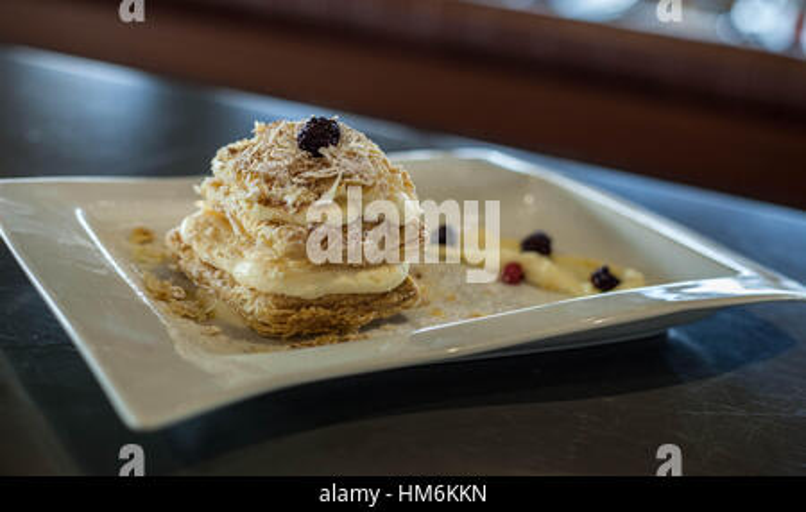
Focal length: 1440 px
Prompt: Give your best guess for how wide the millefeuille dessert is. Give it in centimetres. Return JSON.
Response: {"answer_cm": 8.2}

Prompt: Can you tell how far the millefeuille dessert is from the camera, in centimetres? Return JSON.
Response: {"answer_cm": 48.5}

